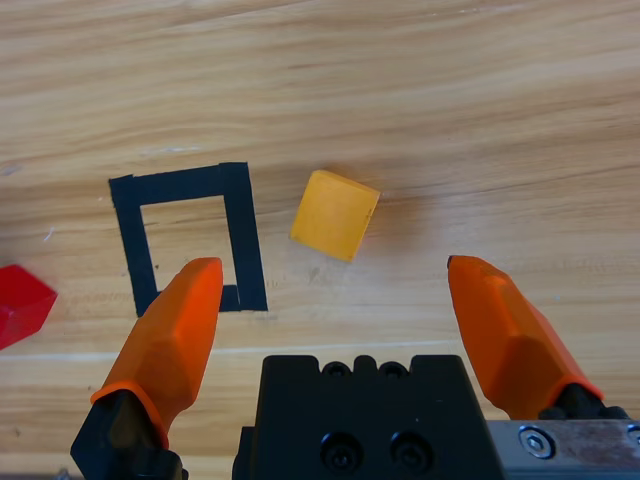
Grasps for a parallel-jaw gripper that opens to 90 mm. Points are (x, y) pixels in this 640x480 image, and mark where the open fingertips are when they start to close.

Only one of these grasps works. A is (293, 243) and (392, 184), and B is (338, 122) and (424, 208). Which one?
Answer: A

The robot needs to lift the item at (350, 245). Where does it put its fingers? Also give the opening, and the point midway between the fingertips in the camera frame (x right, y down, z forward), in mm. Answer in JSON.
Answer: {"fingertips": [[292, 192], [384, 228]], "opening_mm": 61, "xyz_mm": [11, -23, 242]}

